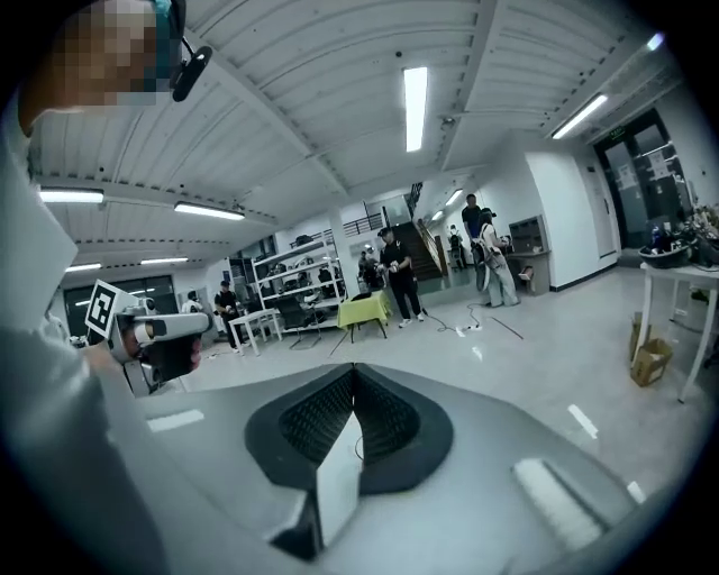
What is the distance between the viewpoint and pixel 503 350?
1.374 metres

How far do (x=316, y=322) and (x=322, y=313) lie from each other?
441 mm

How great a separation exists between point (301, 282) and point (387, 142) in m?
3.362

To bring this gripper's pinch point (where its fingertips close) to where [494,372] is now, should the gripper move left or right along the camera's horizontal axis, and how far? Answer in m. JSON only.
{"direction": "right", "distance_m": 1.237}

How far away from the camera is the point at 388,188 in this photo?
3386 mm

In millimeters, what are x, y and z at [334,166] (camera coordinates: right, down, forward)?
(-399, -2028, 2609)

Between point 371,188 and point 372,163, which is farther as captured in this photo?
point 371,188

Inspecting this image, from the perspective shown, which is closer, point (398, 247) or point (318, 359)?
point (318, 359)

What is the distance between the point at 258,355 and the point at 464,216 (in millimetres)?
5160

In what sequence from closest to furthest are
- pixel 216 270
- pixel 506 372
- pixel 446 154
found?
pixel 506 372 → pixel 446 154 → pixel 216 270

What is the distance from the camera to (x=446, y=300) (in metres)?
3.402

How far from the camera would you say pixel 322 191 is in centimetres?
334.8

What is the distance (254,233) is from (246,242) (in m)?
0.454

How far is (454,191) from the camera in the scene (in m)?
4.154

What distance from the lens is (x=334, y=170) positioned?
270.2 centimetres

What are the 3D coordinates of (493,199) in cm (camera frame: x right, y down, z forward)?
(317.0, -196.2, 310.4)

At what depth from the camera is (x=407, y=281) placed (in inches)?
112.37

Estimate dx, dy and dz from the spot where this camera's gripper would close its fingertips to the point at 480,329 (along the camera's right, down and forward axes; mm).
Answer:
(1632, 556, 1827)

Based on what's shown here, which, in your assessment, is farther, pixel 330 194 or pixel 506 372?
pixel 330 194

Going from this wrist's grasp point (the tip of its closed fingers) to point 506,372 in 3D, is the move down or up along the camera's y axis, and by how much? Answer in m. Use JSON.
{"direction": "down", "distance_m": 0.727}

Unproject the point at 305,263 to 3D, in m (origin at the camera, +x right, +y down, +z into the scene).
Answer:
(-1.152, -0.448, 3.656)

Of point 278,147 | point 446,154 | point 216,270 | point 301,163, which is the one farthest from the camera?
point 216,270

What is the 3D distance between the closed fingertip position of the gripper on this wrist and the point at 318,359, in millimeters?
2608

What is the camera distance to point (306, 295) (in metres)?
3.940

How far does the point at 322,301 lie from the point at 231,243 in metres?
3.584

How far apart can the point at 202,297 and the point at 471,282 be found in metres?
8.083

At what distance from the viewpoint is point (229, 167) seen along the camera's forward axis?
177.7 cm
